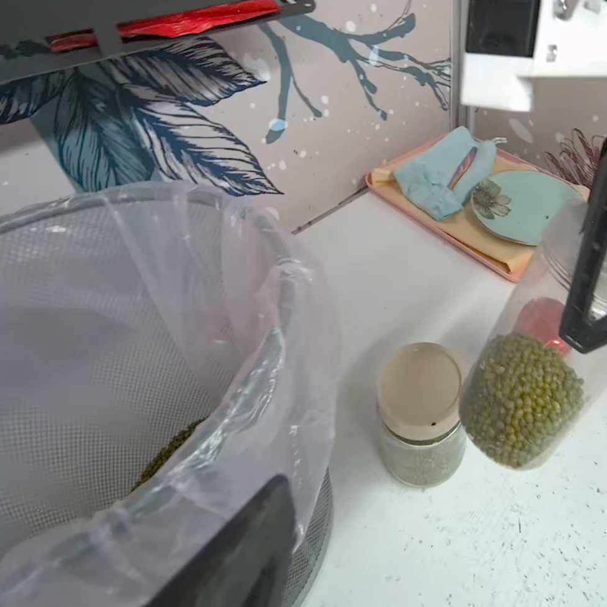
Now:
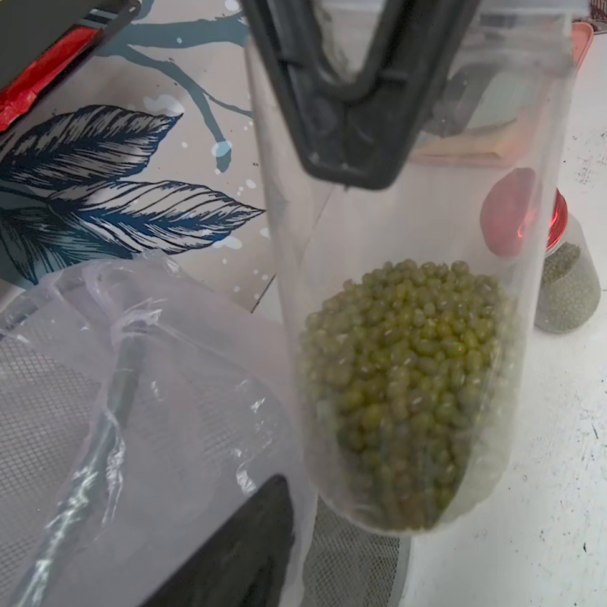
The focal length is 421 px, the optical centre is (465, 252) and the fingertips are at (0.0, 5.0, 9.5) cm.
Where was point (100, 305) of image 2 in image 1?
[224, 232]
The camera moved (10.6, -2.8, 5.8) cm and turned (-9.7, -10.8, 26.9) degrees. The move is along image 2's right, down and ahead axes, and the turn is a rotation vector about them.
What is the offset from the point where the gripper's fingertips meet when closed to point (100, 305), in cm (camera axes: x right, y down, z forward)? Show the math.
In image 1: (224, 232)
Lens distortion: small
With the camera's turn undone = (224, 232) rotated by (9.7, 10.8, -26.9) degrees = (317, 252)
Shift in x = 317 - 100 = 217 px
Pixels from centre = 317 - 465 = -148 px
Depth = (focal length · move right - pixels from centre · move ahead) / shift = (421 · 10.6 - (-148) · 5.8) / 217 = (4462.6 - (-858.4)) / 217 = 5321 / 217 = 24.5 cm
Right of the camera ≈ -21.3 cm
Down from the camera ≈ 2.9 cm
Offset = (right, down, depth) - fingertips = (-21.3, 2.9, 24.5) - (0.0, 5.0, 9.5) = (-21.3, -2.1, 15.0) cm
Between the fingers? no
